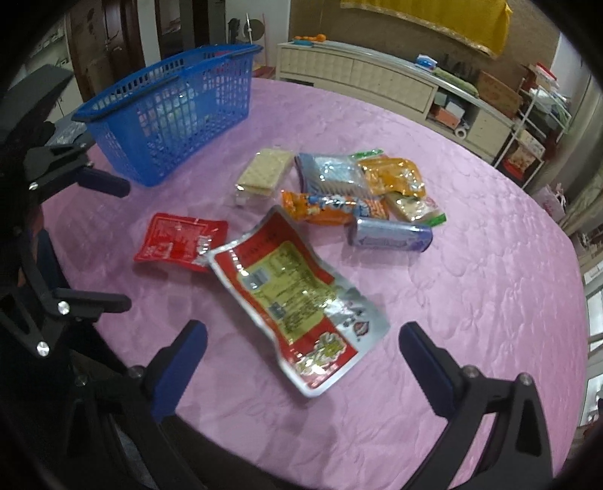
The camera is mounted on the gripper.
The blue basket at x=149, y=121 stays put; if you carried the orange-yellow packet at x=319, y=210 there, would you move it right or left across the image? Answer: left
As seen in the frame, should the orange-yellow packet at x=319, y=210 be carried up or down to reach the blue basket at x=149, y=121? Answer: up
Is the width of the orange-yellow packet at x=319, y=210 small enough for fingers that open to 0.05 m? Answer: Yes
